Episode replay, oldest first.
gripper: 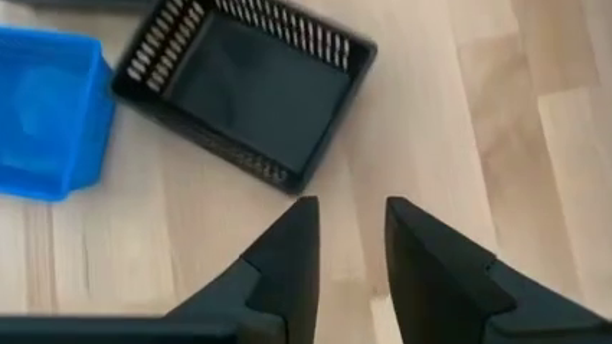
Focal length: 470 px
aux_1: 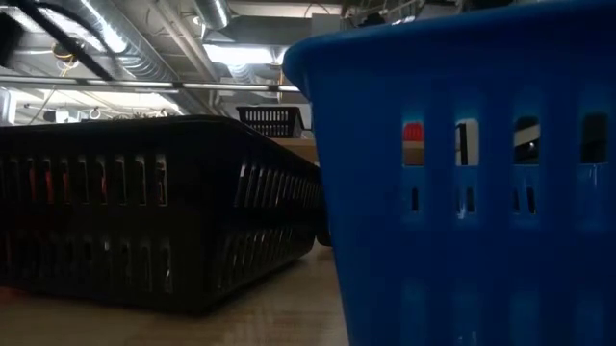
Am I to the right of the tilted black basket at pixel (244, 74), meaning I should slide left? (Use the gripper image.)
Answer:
Yes.
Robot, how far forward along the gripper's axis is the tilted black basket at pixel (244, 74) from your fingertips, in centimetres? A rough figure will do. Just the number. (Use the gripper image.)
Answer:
26
